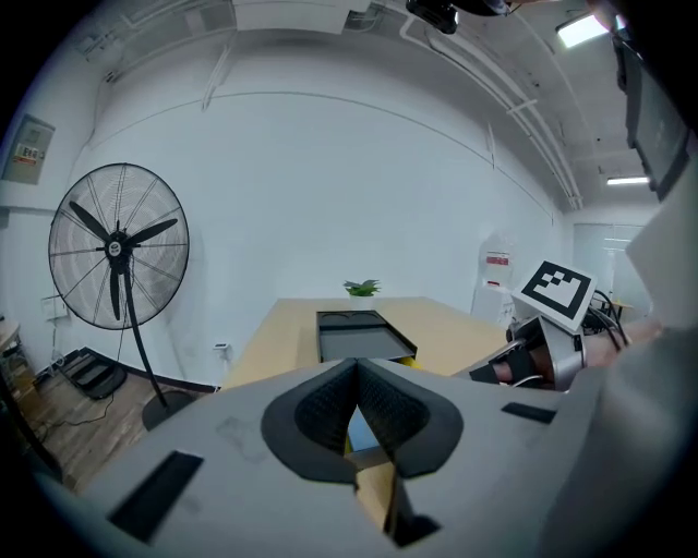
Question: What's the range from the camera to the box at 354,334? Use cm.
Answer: 41.0

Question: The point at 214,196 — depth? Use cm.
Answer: 71.5

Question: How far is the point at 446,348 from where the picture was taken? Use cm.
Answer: 44.5

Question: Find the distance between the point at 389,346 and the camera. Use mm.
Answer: 353

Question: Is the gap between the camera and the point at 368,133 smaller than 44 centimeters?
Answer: nope

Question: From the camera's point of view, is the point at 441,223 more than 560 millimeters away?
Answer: yep

